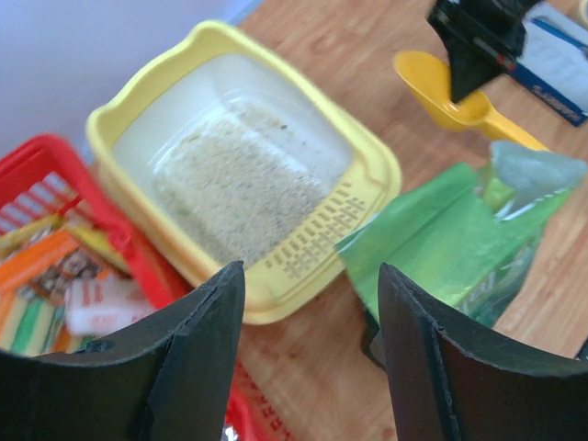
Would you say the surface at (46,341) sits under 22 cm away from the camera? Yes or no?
No.
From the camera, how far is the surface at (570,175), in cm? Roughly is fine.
The estimated depth of the surface at (570,175) from the camera is 29 cm.
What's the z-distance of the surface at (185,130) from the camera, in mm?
From the lens, the surface at (185,130) is about 636 mm away.
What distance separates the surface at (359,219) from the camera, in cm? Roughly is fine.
The surface at (359,219) appears at a camera distance of 45 cm.
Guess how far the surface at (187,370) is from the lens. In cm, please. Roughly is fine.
In camera coordinates, the surface at (187,370) has a depth of 8 cm.
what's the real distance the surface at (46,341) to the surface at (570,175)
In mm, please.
The Euclidean distance from the surface at (46,341) to the surface at (570,175) measures 491 mm.
